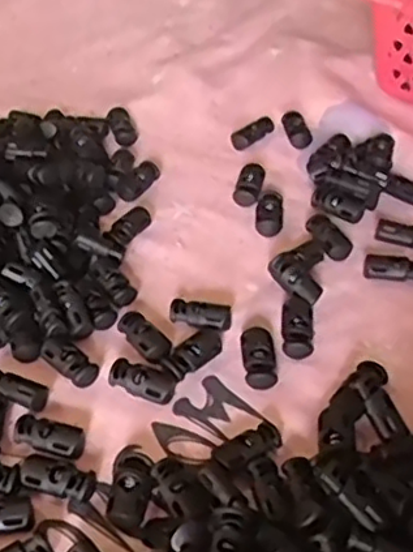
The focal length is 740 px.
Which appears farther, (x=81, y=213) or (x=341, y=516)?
(x=81, y=213)

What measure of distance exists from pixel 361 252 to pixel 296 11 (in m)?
0.28

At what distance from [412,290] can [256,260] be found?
0.247 feet

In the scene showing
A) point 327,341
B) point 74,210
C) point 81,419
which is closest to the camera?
point 81,419

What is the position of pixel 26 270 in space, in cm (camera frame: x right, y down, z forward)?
(-8.4, -0.2, 34.4)

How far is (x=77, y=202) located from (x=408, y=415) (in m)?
0.20

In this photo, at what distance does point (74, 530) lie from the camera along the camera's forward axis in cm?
26.7

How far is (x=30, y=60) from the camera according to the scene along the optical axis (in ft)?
1.73

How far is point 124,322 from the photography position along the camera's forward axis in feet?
1.09

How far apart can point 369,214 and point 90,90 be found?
210mm

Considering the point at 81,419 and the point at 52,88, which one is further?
the point at 52,88

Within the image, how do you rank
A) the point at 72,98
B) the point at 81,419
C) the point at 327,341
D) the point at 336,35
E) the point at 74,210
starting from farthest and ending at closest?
the point at 336,35, the point at 72,98, the point at 74,210, the point at 327,341, the point at 81,419

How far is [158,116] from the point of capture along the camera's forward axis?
46.4 cm

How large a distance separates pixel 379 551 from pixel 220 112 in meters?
0.30

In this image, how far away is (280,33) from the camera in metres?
0.54

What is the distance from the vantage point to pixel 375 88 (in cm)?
48.4

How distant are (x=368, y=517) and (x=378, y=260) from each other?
5.70 inches

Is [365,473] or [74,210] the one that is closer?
[365,473]

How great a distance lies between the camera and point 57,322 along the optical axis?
323 millimetres

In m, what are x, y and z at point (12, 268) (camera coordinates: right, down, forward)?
(-0.091, -0.004, 0.344)

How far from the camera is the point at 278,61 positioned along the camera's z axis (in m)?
0.51

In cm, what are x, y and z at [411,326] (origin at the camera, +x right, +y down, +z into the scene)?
(9.2, 2.3, 34.0)

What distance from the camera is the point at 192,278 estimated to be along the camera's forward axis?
36.3 centimetres
